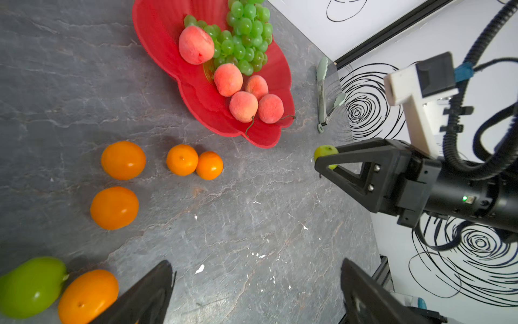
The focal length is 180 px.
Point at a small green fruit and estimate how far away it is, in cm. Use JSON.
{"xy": [326, 150], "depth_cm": 22.4}
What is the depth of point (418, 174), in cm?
16.2
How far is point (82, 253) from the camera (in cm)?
14.5
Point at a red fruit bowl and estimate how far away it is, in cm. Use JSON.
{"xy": [159, 16], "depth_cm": 20.6}
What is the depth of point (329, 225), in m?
0.426
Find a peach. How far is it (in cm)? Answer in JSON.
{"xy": [195, 42], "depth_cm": 22.1}
